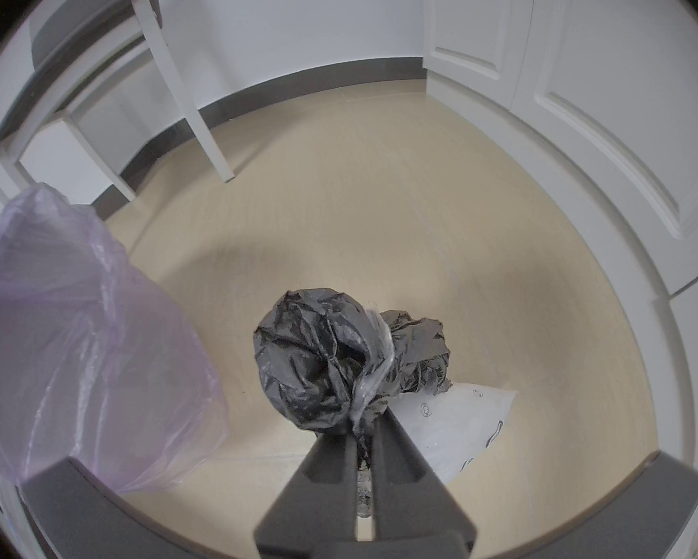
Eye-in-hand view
**Which is at a greater distance from the camera, the spot at column 256, row 106 or the spot at column 497, row 211?**
The spot at column 256, row 106.

**Looking at this photo, what's the depth of the spot at column 279, row 260?**
Approx. 27.9 cm.

**Estimate the real-world distance between the spot at column 331, row 278 and the spot at column 279, row 260.**
Approx. 7.9 cm.

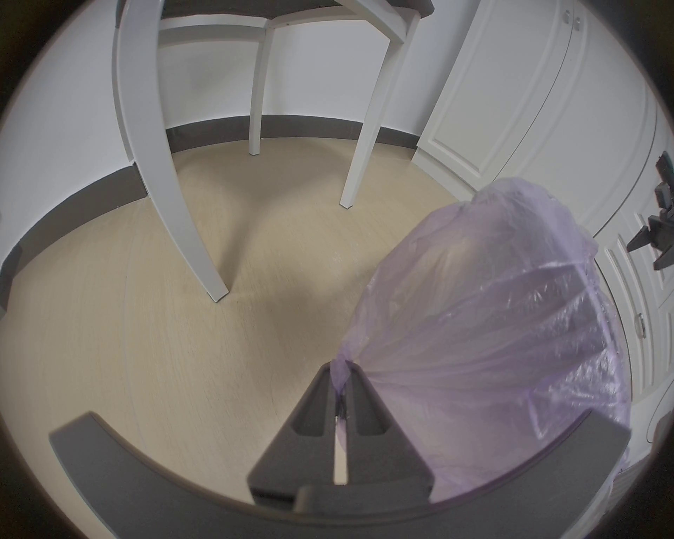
**Which is at a greater distance from the camera, the spot at column 201, row 258 or the spot at column 380, row 201?**
The spot at column 380, row 201.

**Looking at this photo, what's the depth of the spot at column 342, row 329?**
Approx. 25.6 cm.

**Estimate the real-world distance between the spot at column 215, row 393 and the spot at column 252, row 236.**
Approx. 25.3 cm.

